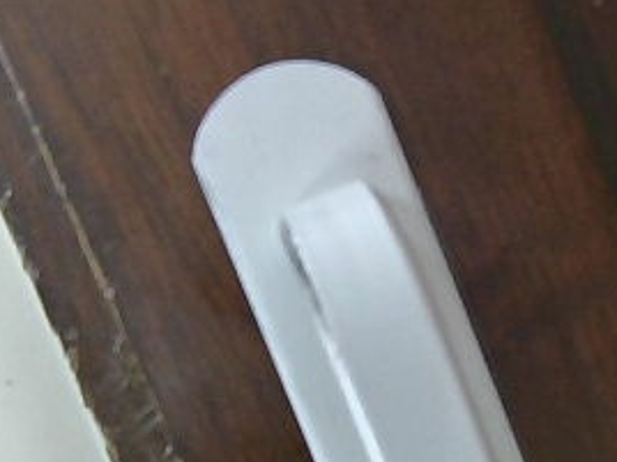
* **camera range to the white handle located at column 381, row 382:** 14 centimeters
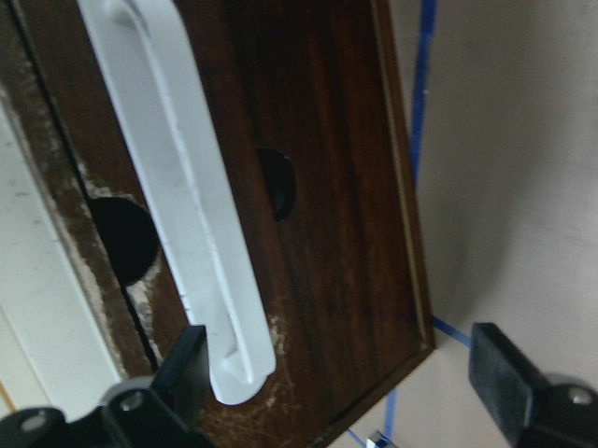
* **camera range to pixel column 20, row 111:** 15 centimeters
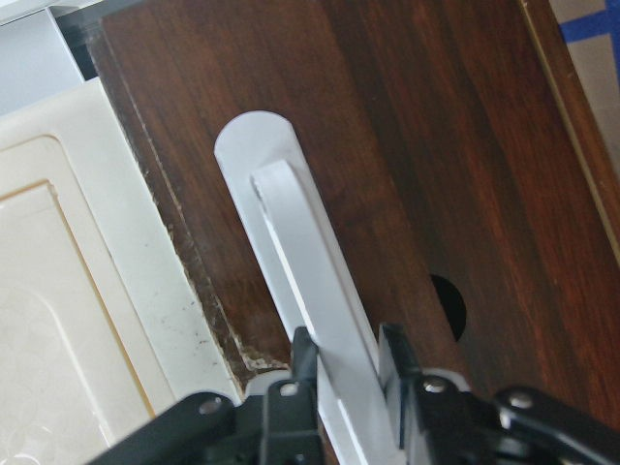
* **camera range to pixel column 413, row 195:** 21 centimeters
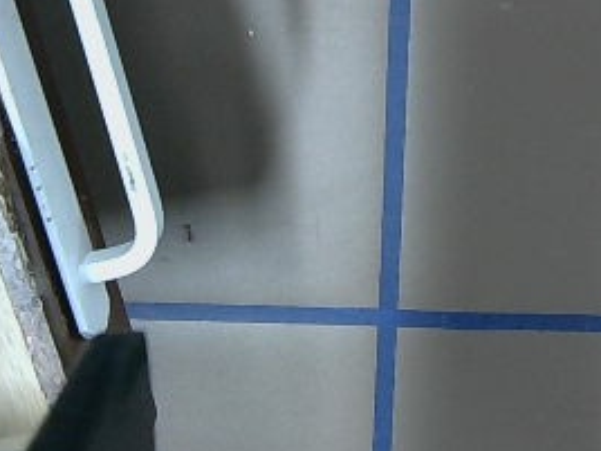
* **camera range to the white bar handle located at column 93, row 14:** 34 centimeters
